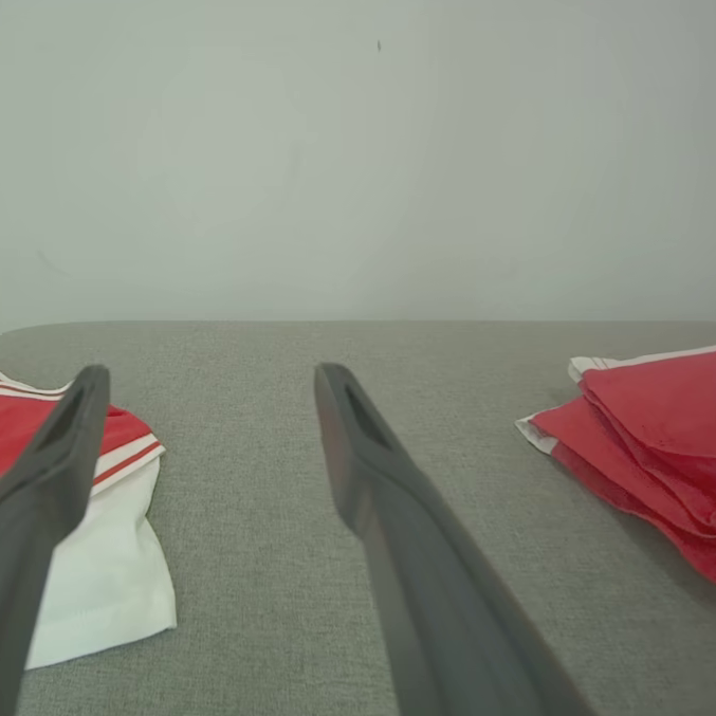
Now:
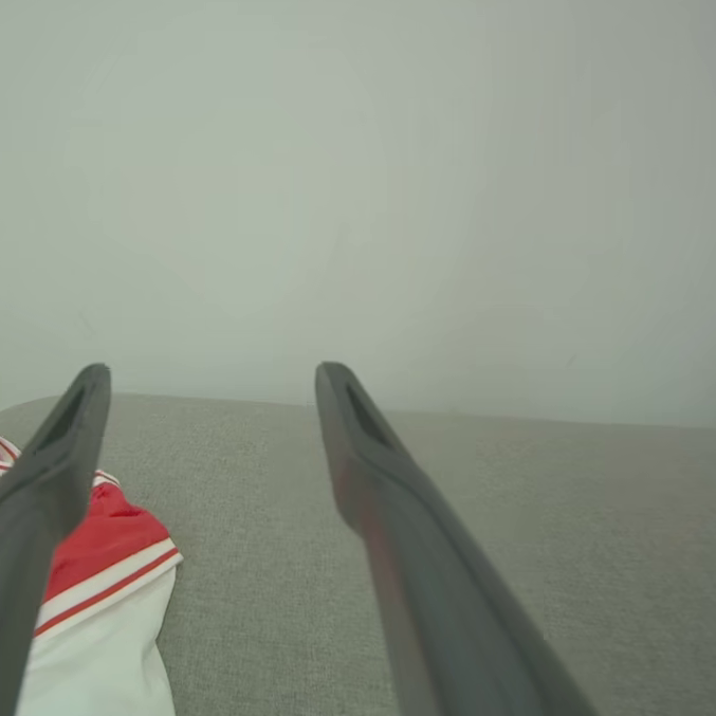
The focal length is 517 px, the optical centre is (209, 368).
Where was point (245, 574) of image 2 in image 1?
[222, 459]
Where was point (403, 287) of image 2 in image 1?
[360, 201]
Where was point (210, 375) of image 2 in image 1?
[179, 300]
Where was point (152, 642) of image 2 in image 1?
[143, 516]
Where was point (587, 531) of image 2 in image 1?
[523, 404]
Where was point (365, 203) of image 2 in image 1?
[321, 117]
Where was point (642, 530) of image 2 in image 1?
[571, 400]
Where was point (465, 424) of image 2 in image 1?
[419, 325]
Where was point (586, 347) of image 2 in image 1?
[531, 252]
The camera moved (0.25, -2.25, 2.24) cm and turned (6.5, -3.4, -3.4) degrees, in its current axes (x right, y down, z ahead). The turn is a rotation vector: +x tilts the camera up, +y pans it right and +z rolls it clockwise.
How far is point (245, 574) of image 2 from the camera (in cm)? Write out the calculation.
In image 1: (222, 459)
Lens distortion: small
Corrected for the turn = (222, 459) rotated by (-6.5, 3.4, 3.4) degrees = (246, 523)
Shift in y = 523 − 574 = -51 px
Pixels from centre = 523 − 368 = 155 px
Depth = (focal length × move down − pixels from centre × move ahead) / shift = (517 × (-2.25) − 155 × 2.24) / (-51) = (-1163.25 − 347.2) / (-51) = -1510.45 / (-51) = 29.6 cm
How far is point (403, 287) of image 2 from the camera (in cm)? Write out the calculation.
In image 1: (360, 201)
Lens distortion: small
Corrected for the turn = (360, 201) rotated by (-6.5, 3.4, 3.4) degrees = (397, 271)
Shift in y = 271 − 287 = -16 px
Pixels from centre = 271 − 368 = -97 px
Depth = (focal length × move down − pixels from centre × move ahead) / shift = (517 × (-2.25) − (-97) × 2.24) / (-16) = (-1163.25 − (-217.28)) / (-16) = -945.97 / (-16) = 59.1 cm
